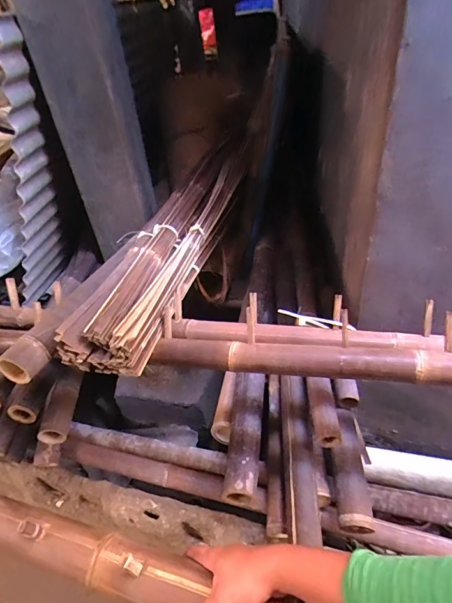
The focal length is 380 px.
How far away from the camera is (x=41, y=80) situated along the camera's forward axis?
1.109m

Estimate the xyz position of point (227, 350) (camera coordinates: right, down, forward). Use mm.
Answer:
(3, 101, 794)

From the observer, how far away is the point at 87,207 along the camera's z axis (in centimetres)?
134.1

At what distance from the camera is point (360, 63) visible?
0.884 m

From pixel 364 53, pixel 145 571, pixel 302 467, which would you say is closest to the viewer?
pixel 145 571

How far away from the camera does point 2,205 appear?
1.441 metres

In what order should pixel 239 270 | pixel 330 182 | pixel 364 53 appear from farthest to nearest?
pixel 239 270 > pixel 330 182 > pixel 364 53

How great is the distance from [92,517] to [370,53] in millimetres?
1533

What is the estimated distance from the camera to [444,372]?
27.12 inches

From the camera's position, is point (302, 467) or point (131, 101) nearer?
point (302, 467)

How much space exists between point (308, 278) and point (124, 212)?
675 mm

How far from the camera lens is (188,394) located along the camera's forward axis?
183.6 cm

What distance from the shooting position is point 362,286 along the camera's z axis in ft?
3.119

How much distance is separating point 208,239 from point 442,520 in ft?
3.302

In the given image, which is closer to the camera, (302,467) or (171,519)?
(302,467)

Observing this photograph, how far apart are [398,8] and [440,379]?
61.6 cm

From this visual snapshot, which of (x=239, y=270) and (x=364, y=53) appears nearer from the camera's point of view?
(x=364, y=53)

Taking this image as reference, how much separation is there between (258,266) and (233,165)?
39.6 cm

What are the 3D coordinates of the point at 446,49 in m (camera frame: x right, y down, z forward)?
(0.336, -0.384, 0.585)

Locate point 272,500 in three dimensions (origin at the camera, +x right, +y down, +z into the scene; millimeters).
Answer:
(125, 528, 1019)

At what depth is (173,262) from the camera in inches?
37.34

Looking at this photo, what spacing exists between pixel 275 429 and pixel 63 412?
2.049 ft

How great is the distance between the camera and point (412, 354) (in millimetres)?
726
